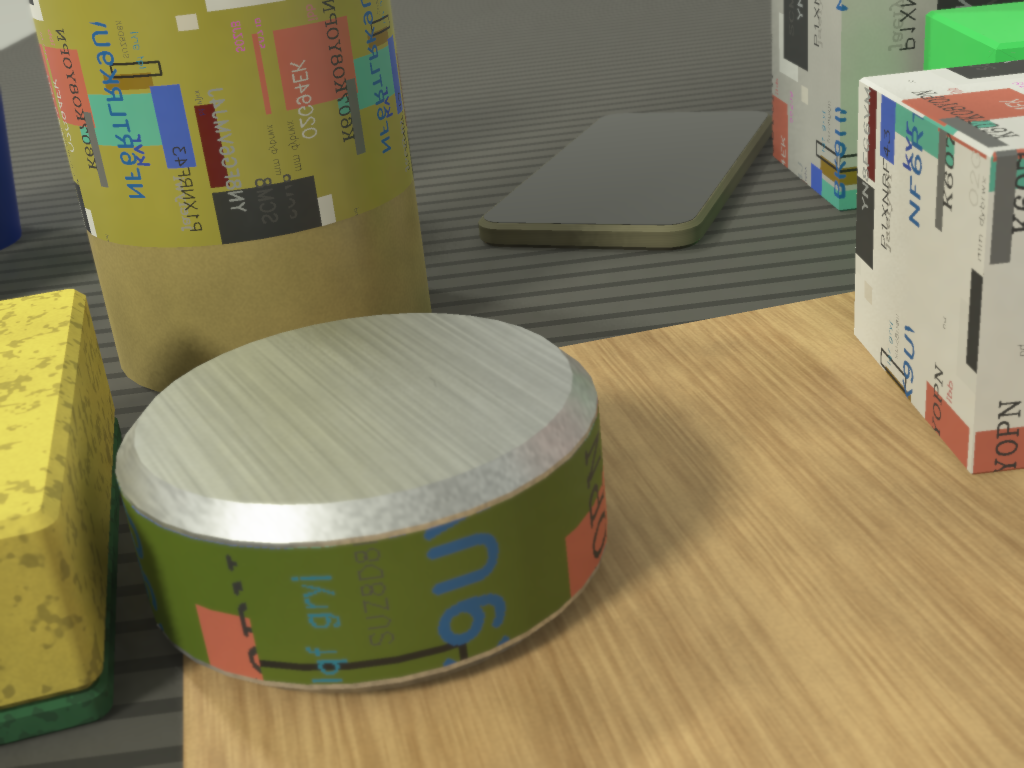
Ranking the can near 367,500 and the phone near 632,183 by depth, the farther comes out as the phone.
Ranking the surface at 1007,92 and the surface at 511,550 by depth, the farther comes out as the surface at 1007,92.
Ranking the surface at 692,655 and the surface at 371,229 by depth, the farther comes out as the surface at 371,229.
